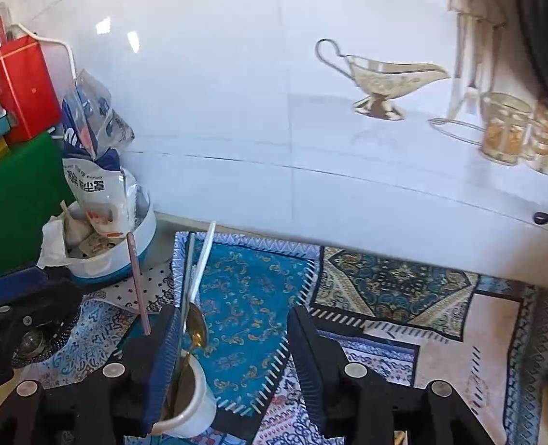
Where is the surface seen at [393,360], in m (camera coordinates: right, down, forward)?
(0.162, 0.174, 0.336)

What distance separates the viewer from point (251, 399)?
307 millimetres

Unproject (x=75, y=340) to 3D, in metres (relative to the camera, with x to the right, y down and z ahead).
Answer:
(-0.301, 0.181, 0.357)

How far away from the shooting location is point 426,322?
37.1 cm

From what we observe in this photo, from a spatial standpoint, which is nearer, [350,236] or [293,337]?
[293,337]

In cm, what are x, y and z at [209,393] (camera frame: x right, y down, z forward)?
(-6.6, 18.9, 28.4)

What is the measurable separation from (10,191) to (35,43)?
0.875 feet

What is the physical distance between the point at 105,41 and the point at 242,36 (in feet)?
0.679

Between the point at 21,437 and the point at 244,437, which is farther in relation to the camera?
the point at 244,437

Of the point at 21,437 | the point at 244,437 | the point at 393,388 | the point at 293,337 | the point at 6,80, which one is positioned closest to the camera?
the point at 21,437

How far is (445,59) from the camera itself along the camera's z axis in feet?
0.709

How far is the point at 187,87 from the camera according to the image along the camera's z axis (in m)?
0.331

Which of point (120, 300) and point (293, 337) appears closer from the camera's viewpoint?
point (293, 337)

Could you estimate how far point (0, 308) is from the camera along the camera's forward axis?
0.283 feet

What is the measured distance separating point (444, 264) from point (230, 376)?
12.71 inches

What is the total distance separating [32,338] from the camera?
11.93 inches

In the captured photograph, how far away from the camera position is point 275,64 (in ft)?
0.927

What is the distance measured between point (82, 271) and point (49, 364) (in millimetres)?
163

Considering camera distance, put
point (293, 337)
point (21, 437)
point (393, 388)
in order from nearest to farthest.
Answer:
1. point (21, 437)
2. point (393, 388)
3. point (293, 337)

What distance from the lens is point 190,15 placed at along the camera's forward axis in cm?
26.4

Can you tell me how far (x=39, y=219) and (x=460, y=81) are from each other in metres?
0.624

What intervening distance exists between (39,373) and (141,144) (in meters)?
0.400

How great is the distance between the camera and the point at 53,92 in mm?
388
